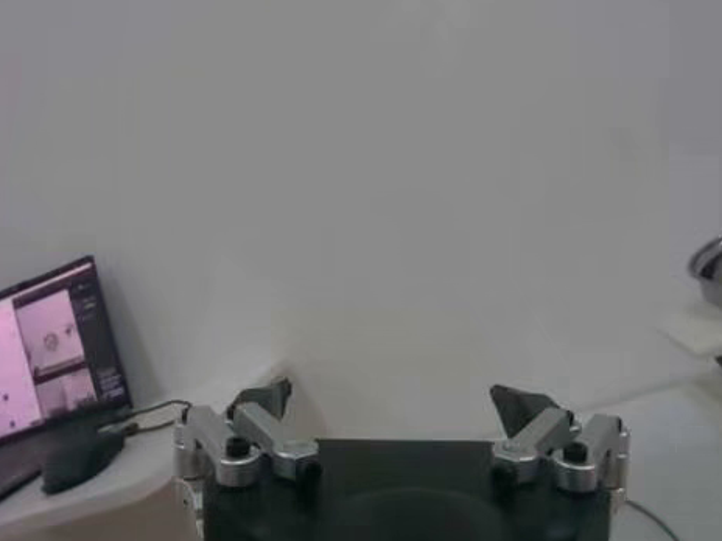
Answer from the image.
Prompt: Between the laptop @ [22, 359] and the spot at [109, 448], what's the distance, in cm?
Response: 40.5 centimetres

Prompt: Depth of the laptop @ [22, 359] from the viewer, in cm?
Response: 86.0 centimetres

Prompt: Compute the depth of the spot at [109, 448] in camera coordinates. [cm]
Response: 57.5 centimetres

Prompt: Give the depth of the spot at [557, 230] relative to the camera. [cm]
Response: 67.1 centimetres

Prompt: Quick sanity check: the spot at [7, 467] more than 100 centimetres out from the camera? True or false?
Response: false

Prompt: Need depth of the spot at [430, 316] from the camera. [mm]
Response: 730 millimetres

